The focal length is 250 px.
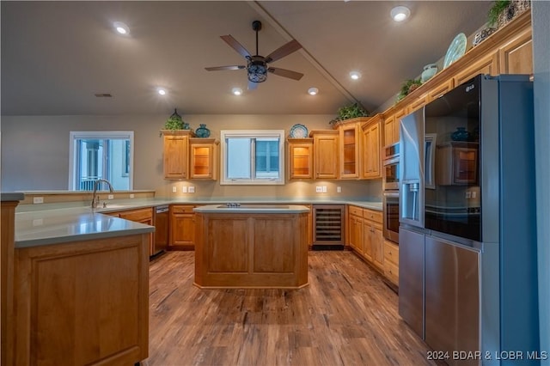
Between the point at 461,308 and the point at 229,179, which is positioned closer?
the point at 461,308

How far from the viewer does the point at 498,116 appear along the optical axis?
52.0 inches

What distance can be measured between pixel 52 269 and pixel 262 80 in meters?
2.78

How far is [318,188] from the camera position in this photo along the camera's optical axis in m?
5.38

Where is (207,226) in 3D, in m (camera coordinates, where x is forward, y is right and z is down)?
(2.88, -0.78, 0.50)

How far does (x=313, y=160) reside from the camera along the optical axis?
5.14 meters

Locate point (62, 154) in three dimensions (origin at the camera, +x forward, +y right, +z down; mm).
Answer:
(5445, -4640, -628)

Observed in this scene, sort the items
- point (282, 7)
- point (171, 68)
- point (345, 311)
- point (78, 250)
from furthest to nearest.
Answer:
point (171, 68)
point (282, 7)
point (345, 311)
point (78, 250)

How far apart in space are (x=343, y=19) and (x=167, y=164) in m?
3.94

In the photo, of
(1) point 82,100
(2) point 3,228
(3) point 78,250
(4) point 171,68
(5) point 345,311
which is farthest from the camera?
(1) point 82,100

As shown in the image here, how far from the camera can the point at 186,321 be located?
2.19 m

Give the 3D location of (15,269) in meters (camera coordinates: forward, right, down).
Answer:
(1.21, -1.26, 0.42)

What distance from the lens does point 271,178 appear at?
17.8 feet

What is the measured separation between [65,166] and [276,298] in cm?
560

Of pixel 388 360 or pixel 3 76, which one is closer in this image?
pixel 388 360

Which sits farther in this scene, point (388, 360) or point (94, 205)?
point (94, 205)

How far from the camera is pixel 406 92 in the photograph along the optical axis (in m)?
3.22

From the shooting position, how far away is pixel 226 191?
5410 millimetres

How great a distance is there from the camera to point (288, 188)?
5.40 metres

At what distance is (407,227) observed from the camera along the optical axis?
2.06 m

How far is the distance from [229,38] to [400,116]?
7.72 feet

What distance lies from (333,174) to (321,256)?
165 cm

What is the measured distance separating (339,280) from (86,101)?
5749 mm
